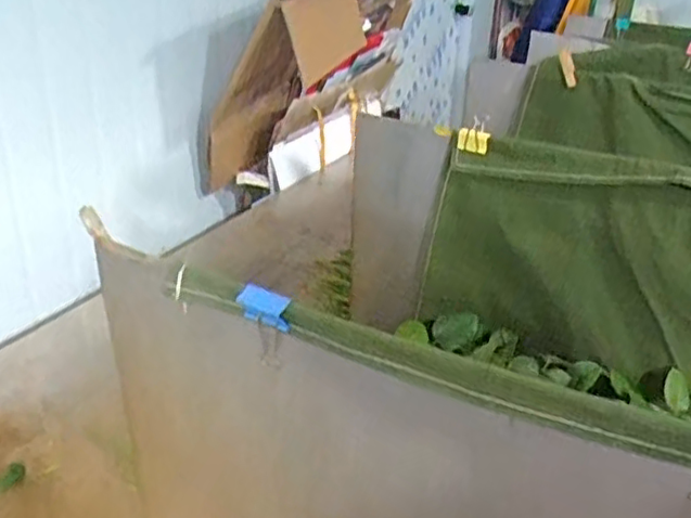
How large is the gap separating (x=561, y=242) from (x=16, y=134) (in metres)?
0.907

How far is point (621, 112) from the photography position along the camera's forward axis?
1.024 meters

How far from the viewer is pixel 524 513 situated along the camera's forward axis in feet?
1.407

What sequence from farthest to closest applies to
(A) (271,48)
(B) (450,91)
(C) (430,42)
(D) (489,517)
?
(B) (450,91) → (C) (430,42) → (A) (271,48) → (D) (489,517)

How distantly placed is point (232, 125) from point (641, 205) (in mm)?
1006

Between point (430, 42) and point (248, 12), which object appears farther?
point (430, 42)

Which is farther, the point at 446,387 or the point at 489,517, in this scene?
the point at 489,517

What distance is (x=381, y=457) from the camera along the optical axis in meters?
0.457

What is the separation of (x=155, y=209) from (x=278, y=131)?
0.347 m

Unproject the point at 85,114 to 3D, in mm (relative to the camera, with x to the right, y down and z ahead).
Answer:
(-462, -257, 1234)

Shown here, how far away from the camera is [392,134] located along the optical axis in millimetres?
792

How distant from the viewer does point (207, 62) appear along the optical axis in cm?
144.3

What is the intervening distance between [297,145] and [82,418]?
0.904 metres

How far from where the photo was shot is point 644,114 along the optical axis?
1.014m

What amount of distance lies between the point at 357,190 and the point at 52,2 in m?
0.714

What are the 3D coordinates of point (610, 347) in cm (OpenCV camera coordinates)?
(29.5, 9.9, 76.7)

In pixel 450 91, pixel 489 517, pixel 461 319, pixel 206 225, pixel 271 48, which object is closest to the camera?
pixel 489 517

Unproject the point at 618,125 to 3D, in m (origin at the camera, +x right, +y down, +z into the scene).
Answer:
(0.420, -0.206, 1.054)

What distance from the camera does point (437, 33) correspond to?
97.61 inches

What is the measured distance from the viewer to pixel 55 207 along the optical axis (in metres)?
1.217

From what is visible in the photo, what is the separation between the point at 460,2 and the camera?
2534 millimetres

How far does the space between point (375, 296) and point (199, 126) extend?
0.757 meters

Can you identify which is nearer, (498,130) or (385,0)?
(498,130)
